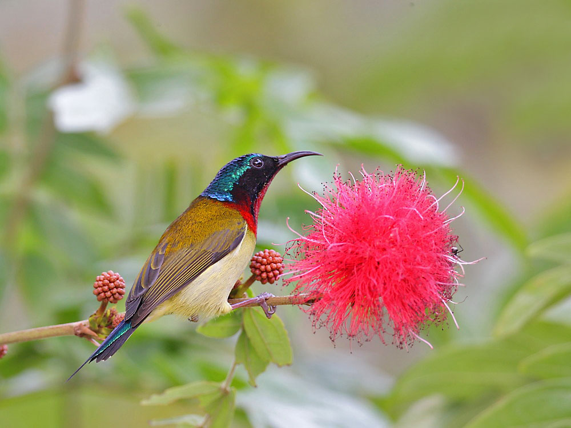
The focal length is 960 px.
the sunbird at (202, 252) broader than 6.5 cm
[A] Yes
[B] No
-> [B] No
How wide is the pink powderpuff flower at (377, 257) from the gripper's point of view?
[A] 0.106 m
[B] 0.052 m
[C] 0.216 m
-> [B] 0.052 m
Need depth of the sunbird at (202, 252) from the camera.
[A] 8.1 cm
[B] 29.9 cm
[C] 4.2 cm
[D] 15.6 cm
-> [B] 29.9 cm
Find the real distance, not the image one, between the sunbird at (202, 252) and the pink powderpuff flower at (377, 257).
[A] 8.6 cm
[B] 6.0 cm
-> [B] 6.0 cm
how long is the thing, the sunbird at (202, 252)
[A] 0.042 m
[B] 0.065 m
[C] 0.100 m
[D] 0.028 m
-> [C] 0.100 m
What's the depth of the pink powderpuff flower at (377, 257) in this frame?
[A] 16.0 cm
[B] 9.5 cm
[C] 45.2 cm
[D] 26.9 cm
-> [D] 26.9 cm
